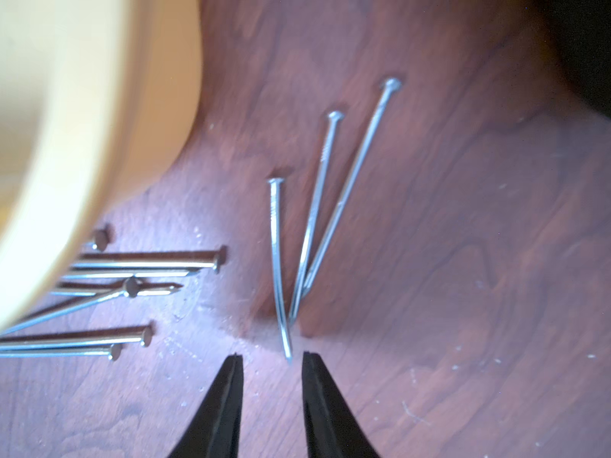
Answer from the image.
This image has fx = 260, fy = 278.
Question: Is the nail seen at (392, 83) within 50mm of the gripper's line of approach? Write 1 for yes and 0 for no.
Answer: 0

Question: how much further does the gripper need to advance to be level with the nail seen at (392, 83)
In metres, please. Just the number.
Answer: 0.026

